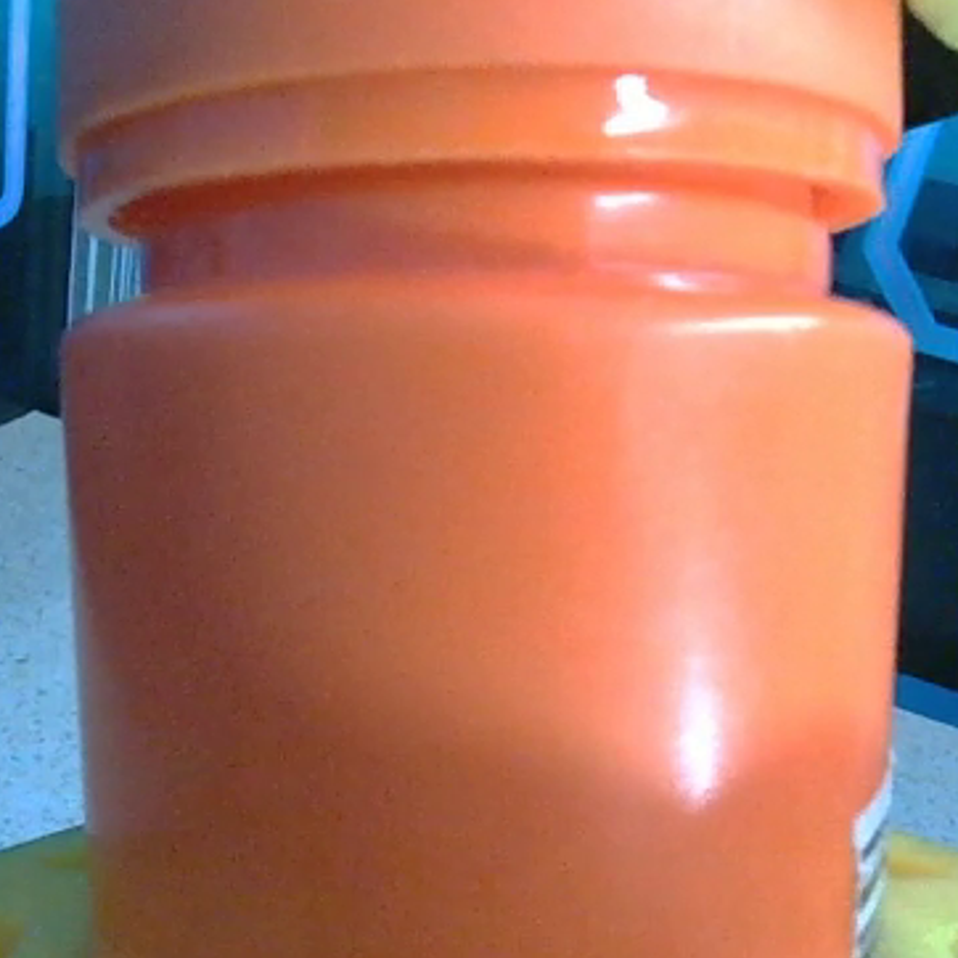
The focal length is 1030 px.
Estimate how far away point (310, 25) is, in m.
0.044
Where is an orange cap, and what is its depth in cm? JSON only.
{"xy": [276, 14], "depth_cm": 4.4}
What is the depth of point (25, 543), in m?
0.588
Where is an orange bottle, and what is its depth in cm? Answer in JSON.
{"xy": [488, 427], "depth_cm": 4.3}
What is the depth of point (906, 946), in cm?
6.2
